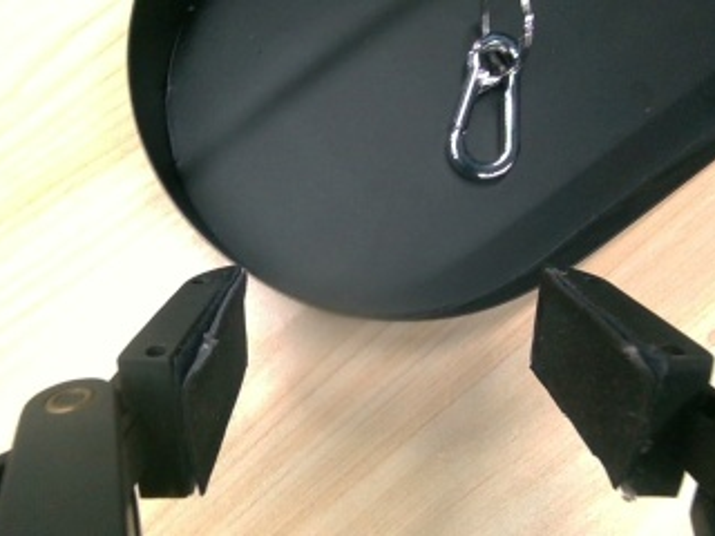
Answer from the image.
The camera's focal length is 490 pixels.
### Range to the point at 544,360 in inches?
4.0 inches

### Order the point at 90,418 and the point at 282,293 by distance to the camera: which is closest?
the point at 90,418

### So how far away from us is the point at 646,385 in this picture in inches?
2.8 inches

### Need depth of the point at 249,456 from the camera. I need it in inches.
5.9 inches

